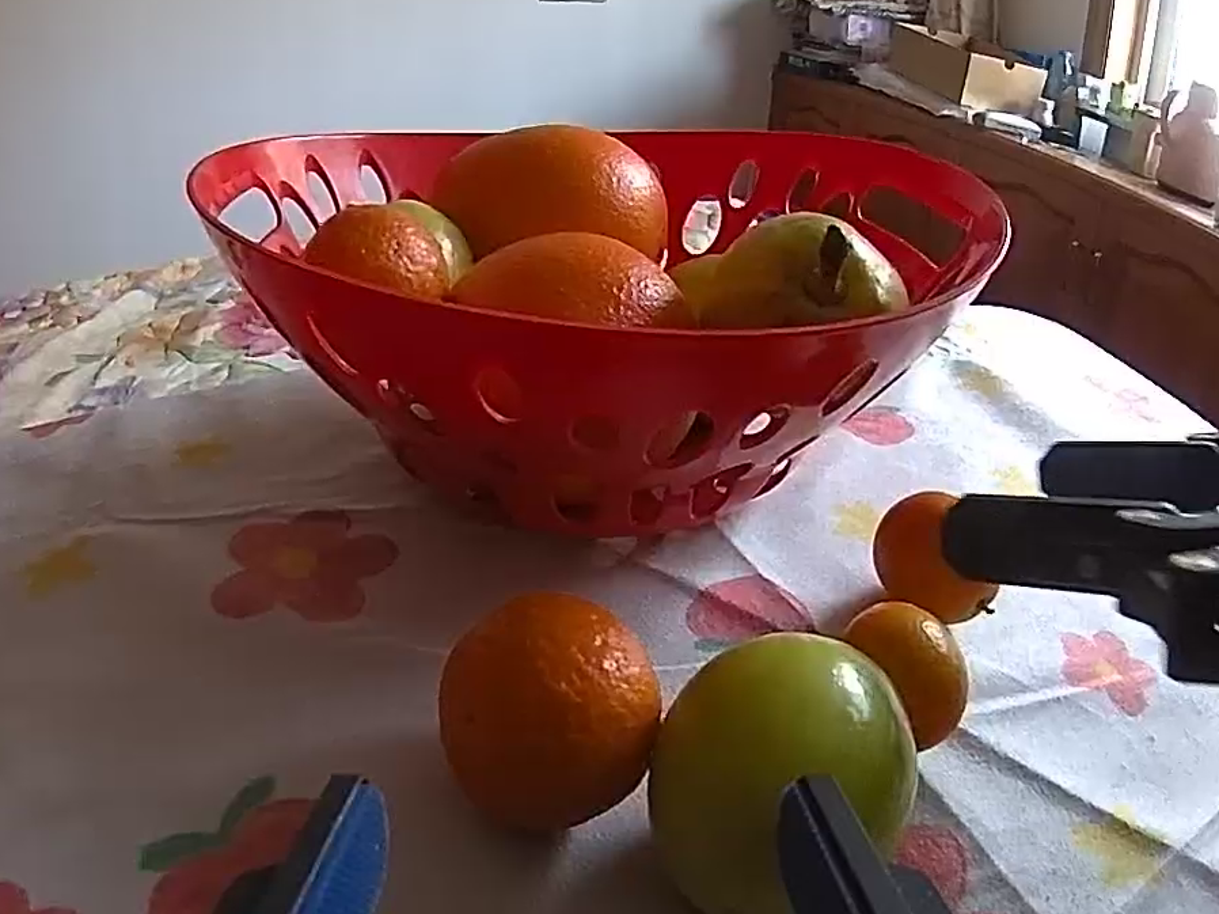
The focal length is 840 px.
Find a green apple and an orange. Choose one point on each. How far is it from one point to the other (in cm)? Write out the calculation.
Green apple: at (777, 710), depth ≈ 13.3 cm
Orange: at (550, 693), depth ≈ 14.3 cm
Difference in the image plane ≈ 3.7 cm
Depth difference = 14.3 - 13.3 = 1.0 cm
Distance = sqrt(difference in the image plane^2 + depth difference^2) = sqrt(3.7^2 + 1.0^2) = 3.8 cm
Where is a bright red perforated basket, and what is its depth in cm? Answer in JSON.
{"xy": [542, 423], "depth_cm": 17.4}
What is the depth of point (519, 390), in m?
0.164
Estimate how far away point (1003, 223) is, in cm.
19.6
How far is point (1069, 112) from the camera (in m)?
1.354
